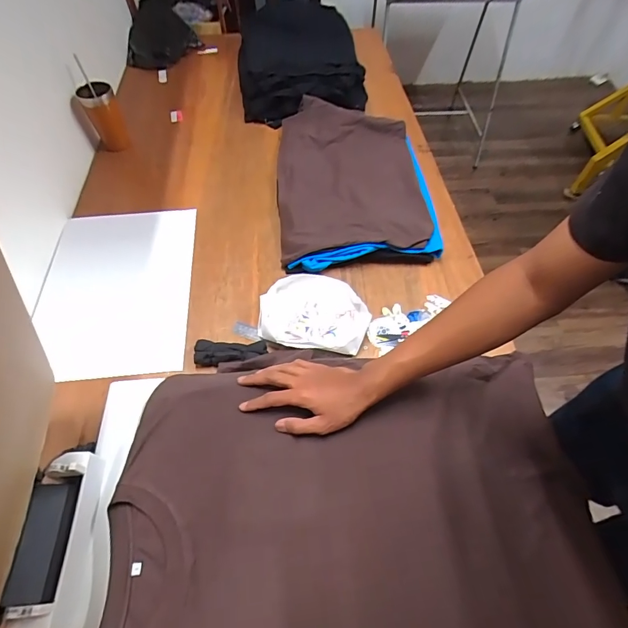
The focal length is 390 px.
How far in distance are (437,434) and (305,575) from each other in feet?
0.799

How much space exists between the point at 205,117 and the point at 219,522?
3.811 feet

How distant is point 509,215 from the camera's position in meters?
2.081

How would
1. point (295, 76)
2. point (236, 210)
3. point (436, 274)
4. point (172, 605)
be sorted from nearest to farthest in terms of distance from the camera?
point (172, 605) → point (436, 274) → point (236, 210) → point (295, 76)

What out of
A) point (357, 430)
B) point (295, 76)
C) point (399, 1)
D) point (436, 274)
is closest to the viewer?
point (357, 430)

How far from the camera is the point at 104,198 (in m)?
1.131

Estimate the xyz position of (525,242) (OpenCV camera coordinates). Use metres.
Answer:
(1.075, -0.366, 1.998)

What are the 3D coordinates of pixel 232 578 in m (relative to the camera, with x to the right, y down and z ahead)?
(-0.094, 0.303, 0.451)

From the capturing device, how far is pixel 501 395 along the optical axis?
67.0 centimetres

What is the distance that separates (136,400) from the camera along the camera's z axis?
59.1 cm

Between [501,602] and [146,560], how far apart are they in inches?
16.10

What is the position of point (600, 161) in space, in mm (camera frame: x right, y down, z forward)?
(1504, -800, 2060)

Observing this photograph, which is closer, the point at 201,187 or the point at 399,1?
the point at 201,187

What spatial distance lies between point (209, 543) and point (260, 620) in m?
0.097

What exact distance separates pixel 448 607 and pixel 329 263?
0.581m

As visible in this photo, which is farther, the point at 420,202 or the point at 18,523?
the point at 420,202

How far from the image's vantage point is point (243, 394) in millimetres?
563

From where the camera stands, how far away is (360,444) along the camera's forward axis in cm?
53.8

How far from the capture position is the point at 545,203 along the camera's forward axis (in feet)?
6.973

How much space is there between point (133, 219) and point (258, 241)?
308mm

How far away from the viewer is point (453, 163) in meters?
2.352

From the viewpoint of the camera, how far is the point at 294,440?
531 mm

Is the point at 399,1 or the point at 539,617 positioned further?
the point at 399,1
